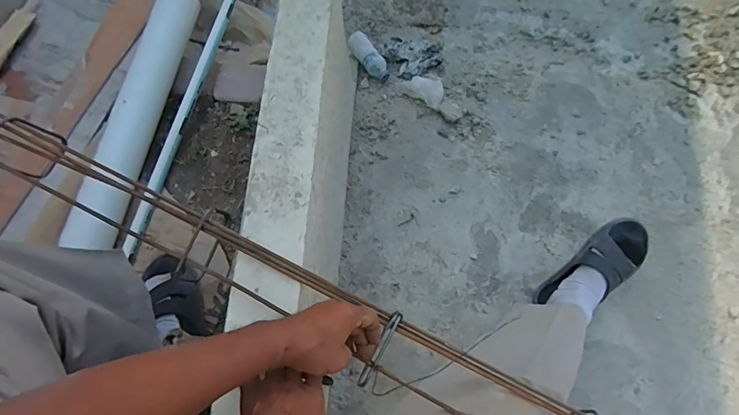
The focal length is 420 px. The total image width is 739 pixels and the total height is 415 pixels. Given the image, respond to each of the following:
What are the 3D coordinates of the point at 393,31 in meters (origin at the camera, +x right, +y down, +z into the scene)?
(0.074, -0.546, 1.291)

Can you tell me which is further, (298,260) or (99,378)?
(298,260)

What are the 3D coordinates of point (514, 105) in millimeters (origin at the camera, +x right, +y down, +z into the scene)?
(401, -282, 1149)

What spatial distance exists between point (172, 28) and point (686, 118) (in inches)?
52.01

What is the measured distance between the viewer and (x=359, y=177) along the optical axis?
1071 mm

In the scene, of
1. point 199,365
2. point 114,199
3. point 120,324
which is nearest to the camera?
point 199,365

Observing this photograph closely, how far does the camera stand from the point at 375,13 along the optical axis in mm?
1302

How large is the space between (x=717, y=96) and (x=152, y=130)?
1457 mm

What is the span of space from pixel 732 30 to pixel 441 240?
1131mm

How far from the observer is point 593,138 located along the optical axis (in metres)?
1.119

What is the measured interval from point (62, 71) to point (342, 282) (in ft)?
2.637

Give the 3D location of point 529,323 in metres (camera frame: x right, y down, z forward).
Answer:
(0.304, 0.221, 0.790)

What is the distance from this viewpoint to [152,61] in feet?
2.916

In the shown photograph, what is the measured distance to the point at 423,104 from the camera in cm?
114.2

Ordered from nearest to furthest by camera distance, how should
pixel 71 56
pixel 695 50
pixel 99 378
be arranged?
pixel 99 378 < pixel 71 56 < pixel 695 50

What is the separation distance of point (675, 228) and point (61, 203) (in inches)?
54.91

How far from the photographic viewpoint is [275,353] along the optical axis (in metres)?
0.410

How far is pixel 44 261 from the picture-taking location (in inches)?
20.27

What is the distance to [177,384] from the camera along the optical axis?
1.088ft

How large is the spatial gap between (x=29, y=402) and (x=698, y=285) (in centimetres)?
122.0

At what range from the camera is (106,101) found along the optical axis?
93.1cm

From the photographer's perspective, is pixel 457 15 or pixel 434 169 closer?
pixel 434 169

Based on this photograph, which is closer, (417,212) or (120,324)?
(120,324)
